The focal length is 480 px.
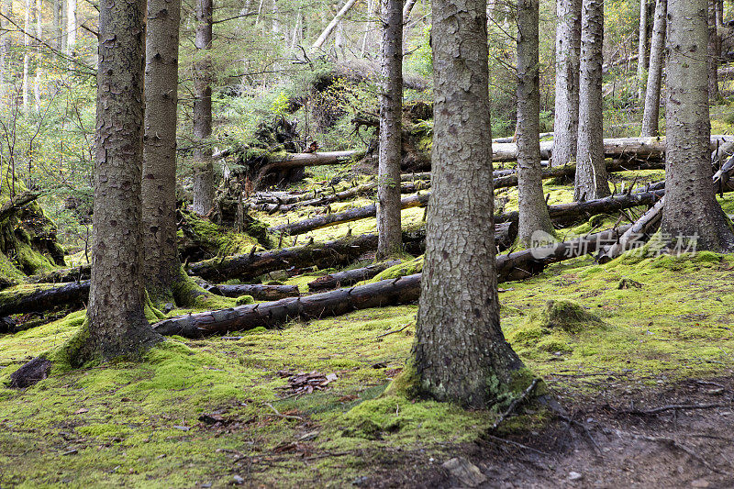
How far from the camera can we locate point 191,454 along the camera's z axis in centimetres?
277

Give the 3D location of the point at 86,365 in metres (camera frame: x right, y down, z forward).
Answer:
(-2.58, 1.11, 4.46)

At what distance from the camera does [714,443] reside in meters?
2.73

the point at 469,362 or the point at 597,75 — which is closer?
the point at 469,362

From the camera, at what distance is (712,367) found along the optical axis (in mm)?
3699

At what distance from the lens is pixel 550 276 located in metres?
8.01

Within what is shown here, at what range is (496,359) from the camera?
3.07 m

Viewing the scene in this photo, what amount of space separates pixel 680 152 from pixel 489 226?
226 inches

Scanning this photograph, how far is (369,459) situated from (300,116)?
22.1 metres

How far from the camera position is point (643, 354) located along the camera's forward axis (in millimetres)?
4035

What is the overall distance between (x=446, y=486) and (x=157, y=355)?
3.18 m

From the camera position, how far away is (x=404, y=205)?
464 inches

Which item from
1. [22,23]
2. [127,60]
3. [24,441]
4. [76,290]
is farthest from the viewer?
[22,23]

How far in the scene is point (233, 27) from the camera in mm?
12680

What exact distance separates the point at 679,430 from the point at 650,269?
4.83m

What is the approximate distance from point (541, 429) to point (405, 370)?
35.9 inches

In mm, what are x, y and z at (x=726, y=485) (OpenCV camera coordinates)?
(1706, 1146, 2301)

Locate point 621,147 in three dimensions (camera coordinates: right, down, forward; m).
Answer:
(7.49, -2.86, 14.26)

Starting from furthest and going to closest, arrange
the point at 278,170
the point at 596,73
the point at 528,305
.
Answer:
the point at 278,170 → the point at 596,73 → the point at 528,305

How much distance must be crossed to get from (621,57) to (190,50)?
24.1 meters

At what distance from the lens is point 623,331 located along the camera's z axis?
15.1ft

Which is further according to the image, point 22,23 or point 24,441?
point 22,23

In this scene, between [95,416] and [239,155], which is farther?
[239,155]
